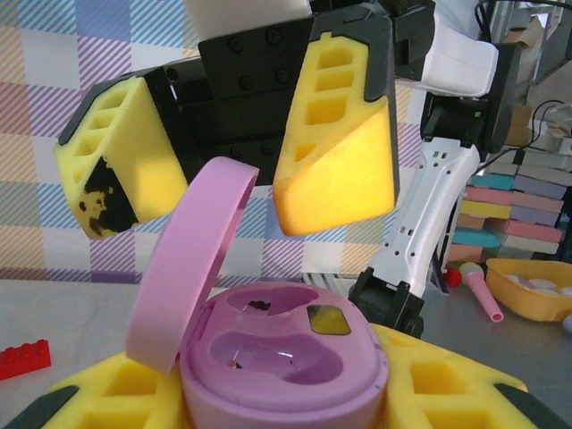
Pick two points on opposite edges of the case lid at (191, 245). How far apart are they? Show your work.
Real size ≈ 4.3 cm
Opposite edges: (142, 363), (229, 159)
Size in the image = √((229 - 142)² + (363 - 159)²) = 222 px
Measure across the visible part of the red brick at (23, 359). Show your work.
Real size ≈ 3.4 cm
Opposite edges: (20, 346), (27, 373)
Size in the image = √((27 - 20)² + (373 - 346)²) = 28 px
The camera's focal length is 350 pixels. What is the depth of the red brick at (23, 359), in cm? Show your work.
Distance = focal length × real size / size in the image = 350 × 3.4 / 28 = 42.5 cm
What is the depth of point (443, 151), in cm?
43.1
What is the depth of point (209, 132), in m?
0.17
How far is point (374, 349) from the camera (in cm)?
6.6
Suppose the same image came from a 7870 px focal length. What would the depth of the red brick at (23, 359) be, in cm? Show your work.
Distance = focal length × real size / size in the image = 7870 × 3.4 / 28 = 955.6 cm
